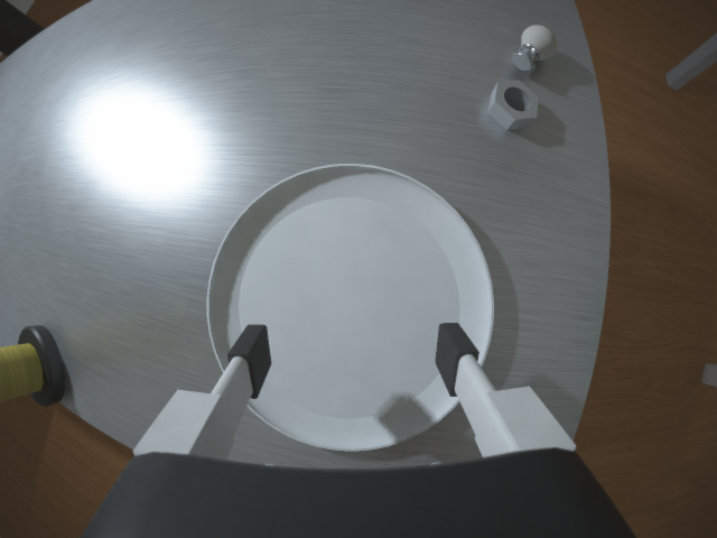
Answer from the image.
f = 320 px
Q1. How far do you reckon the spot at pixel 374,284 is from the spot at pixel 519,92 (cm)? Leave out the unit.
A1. 17

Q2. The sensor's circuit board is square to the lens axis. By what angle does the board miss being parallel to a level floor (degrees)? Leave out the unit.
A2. 5

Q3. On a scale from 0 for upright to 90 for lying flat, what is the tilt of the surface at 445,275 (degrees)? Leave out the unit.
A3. 90

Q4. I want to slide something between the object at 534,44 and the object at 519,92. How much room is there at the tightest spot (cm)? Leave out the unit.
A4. 2

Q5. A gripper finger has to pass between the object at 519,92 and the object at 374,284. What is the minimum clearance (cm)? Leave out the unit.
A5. 8

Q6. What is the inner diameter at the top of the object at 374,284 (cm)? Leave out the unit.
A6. 18

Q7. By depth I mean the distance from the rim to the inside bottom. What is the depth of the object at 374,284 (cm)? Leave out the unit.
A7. 1

